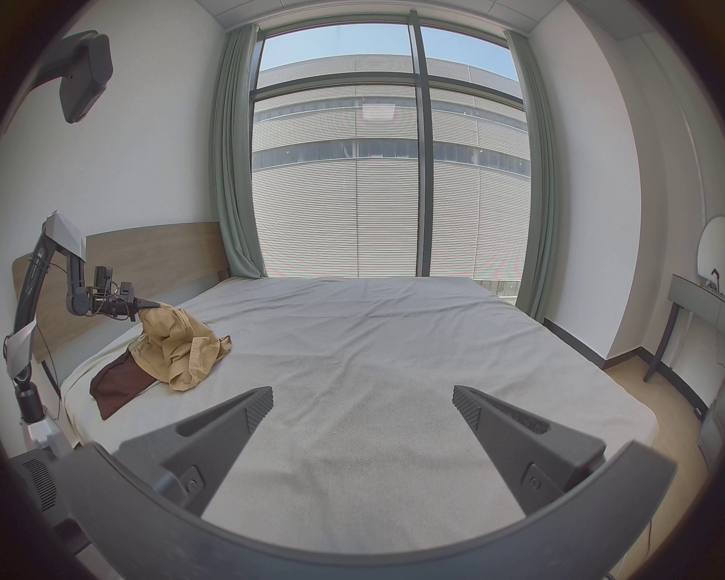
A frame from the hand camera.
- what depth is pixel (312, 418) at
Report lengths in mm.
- 353 mm
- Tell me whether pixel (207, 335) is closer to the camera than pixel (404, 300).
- Yes
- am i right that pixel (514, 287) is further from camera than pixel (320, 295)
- Yes
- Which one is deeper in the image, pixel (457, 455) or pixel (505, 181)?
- Pixel (505, 181)
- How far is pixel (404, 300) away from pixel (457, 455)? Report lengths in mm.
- 763 mm
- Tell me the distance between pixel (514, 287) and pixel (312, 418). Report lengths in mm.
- 1852 mm
